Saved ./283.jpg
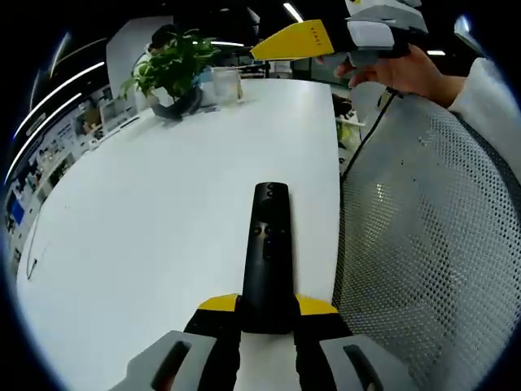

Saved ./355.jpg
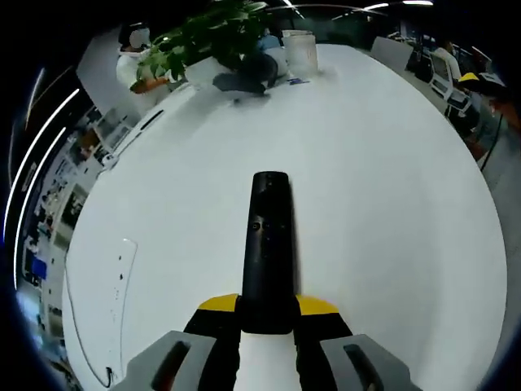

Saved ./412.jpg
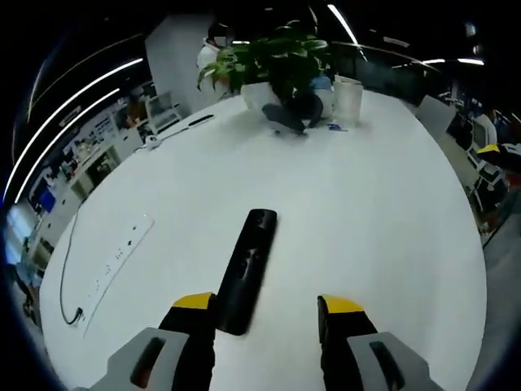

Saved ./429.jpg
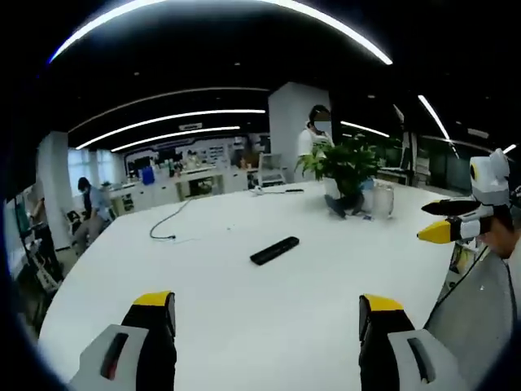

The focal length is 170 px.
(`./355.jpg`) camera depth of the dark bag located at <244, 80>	26.2 cm.
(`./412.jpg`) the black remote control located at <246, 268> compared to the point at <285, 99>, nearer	The black remote control located at <246, 268>.
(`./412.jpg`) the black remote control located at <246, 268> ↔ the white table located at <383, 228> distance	17.8 cm.
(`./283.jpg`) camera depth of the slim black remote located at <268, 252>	12.4 cm.
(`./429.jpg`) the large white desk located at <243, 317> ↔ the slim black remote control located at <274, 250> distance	20.8 cm.
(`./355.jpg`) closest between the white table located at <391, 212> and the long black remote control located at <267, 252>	The long black remote control.
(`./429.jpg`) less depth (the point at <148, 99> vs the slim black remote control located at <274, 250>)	The slim black remote control located at <274, 250>.
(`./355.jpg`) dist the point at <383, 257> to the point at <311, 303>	8.9 cm.
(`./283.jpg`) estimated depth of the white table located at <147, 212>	18.5 cm.
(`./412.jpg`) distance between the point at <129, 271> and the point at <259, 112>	56.2 cm.
